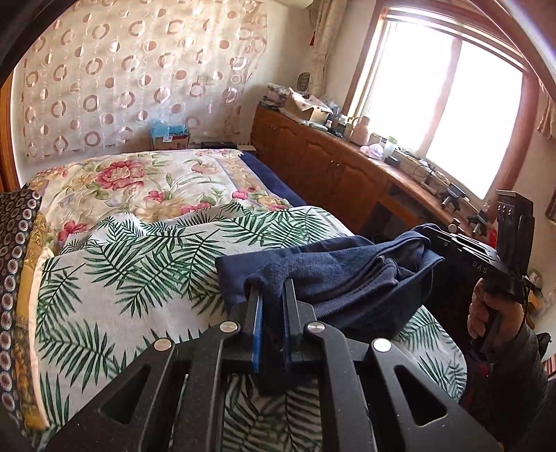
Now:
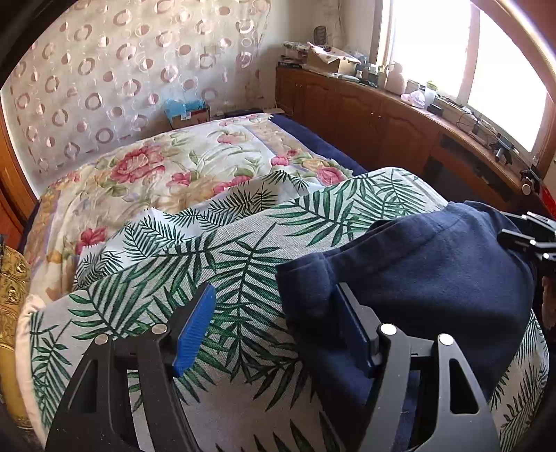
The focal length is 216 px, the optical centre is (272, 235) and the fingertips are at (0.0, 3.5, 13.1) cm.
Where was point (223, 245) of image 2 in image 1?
[188, 235]
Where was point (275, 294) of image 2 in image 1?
[212, 262]
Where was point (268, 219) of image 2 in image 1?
[215, 226]
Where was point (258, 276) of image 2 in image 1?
[204, 253]
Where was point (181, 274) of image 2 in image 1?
[163, 246]
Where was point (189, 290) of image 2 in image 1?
[166, 254]
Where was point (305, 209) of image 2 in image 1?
[238, 224]
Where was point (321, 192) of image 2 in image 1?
[251, 216]
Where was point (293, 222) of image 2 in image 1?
[229, 230]
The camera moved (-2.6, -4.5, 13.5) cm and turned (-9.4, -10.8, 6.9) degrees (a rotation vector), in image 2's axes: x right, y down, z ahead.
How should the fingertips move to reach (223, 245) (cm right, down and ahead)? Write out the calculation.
In image 1: (188, 235)
Lens distortion: small
Without the rotation = (188, 235) rotated by (9.4, 10.8, -6.9) degrees = (230, 208)
Shift in y = 208 - 245 = -37 px
Pixels from centre = 208 - 235 = -27 px
Depth = (focal length * move down - pixels from centre * move ahead) / shift = (216 * (-4.5) - (-27) * 13.5) / (-37) = (-972 - (-364.5)) / (-37) = -607.5 / (-37) = 16.4 cm
Right of the camera = (x - centre x) * depth / focal length = (223 - 272) * 16.4 / 216 = -3.7 cm
Down from the camera = (y - centre y) * depth / focal length = (245 - 235) * 16.4 / 216 = 0.8 cm
Offset = (right, down, depth) - fingertips = (-3.7, 0.8, 16.4) - (0.0, 3.5, 13.1) = (-3.7, -2.7, 3.3) cm
Would the fingertips close on that exact spot? no
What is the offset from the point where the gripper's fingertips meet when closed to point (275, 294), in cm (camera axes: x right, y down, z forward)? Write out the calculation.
In image 1: (212, 262)
Lens distortion: small
Without the rotation = (212, 262) rotated by (9.4, 10.8, -6.9) degrees = (256, 230)
Shift in y = 230 - 294 = -64 px
Pixels from centre = 230 - 235 = -5 px
Depth = (focal length * move down - pixels from centre * move ahead) / shift = (216 * (-4.5) - (-5) * 13.5) / (-64) = (-972 - (-67.5)) / (-64) = -904.5 / (-64) = 14.1 cm
Right of the camera = (x - centre x) * depth / focal length = (275 - 272) * 14.1 / 216 = 0.2 cm
Down from the camera = (y - centre y) * depth / focal length = (294 - 235) * 14.1 / 216 = 3.9 cm
Offset = (right, down, depth) - fingertips = (0.2, 3.9, 14.1) - (0.0, 3.5, 13.1) = (0.2, 0.4, 1.0) cm
Would the fingertips close on that exact spot? maybe
